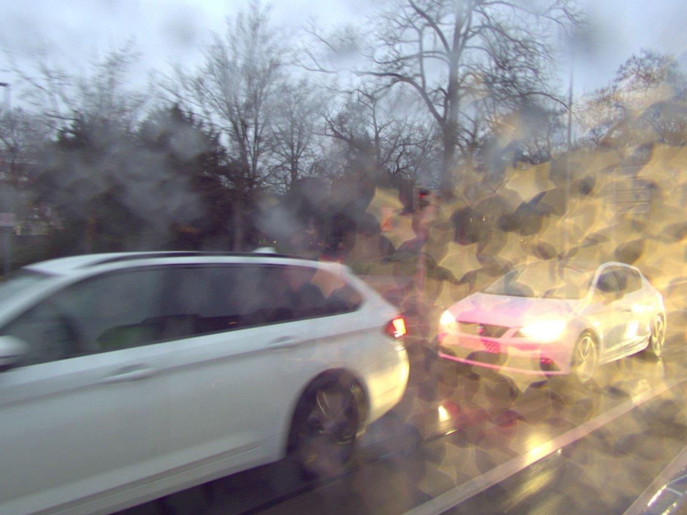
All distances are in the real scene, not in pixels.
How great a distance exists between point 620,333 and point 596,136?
27949 millimetres

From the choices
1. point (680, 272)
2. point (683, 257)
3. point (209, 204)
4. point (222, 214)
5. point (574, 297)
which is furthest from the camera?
point (683, 257)

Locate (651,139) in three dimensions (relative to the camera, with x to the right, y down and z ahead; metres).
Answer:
(15.19, -5.69, 25.41)

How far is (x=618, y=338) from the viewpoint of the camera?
6.49 meters

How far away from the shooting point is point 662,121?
2684cm

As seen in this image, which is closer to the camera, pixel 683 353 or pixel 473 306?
pixel 473 306

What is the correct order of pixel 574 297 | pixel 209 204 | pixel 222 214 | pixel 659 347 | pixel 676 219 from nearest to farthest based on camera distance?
1. pixel 574 297
2. pixel 659 347
3. pixel 209 204
4. pixel 222 214
5. pixel 676 219

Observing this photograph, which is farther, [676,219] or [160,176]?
[676,219]

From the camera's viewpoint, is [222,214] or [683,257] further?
[683,257]

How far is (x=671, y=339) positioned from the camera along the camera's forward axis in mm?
7758

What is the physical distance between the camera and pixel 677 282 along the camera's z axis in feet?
83.5

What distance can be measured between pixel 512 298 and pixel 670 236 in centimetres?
3365

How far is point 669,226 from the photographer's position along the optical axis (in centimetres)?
4063

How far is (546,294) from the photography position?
6434 mm

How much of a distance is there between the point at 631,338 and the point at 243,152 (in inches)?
664

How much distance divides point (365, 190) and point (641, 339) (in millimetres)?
44353

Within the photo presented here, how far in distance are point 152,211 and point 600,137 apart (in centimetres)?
2674

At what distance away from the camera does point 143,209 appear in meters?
25.6

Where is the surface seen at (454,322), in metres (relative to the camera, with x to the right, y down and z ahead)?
(1.45, 0.82, 6.53)

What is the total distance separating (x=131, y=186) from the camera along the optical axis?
76.6 ft

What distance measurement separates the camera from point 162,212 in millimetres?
24950

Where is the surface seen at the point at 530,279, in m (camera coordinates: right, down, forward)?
(3.00, 0.35, 8.08)

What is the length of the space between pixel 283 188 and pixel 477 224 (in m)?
38.6
